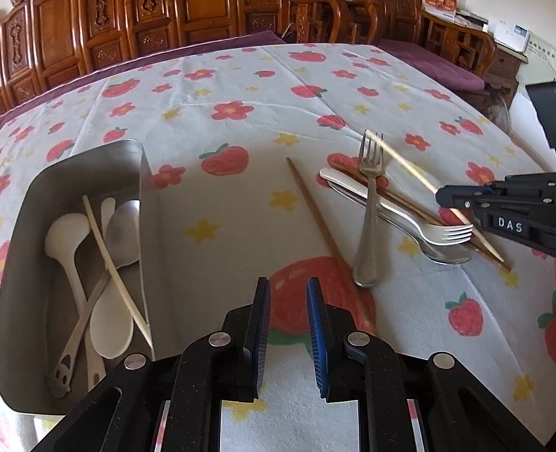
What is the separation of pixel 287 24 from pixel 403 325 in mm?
1221

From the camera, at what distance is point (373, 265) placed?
199mm

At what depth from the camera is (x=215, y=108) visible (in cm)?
34.9

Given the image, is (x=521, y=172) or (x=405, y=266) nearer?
(x=405, y=266)

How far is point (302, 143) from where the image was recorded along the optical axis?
296mm

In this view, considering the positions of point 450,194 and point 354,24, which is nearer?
point 450,194

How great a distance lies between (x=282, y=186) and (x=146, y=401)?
0.214 m

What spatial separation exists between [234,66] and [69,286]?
1.492 ft

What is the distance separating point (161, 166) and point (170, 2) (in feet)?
3.610

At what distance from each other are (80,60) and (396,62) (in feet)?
4.107

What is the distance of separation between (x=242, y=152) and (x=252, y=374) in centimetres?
24.6

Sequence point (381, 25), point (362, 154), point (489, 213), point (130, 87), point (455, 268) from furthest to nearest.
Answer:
point (381, 25), point (130, 87), point (362, 154), point (455, 268), point (489, 213)

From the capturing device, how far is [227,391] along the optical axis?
0.067 metres

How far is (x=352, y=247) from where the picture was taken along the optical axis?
0.690 ft

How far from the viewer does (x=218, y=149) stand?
28.8 cm

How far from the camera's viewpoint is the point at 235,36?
1.020 metres

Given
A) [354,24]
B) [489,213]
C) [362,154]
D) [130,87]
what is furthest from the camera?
[354,24]

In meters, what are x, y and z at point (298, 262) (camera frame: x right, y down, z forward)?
(0.015, 0.027, 0.202)

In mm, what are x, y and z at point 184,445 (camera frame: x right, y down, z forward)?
(-20, 45, 41)

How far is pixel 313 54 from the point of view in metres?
0.519

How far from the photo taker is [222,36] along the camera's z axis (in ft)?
3.295

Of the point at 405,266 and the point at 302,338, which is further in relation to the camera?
the point at 405,266

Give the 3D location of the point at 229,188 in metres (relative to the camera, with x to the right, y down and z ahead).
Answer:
(-0.044, -0.034, 0.250)
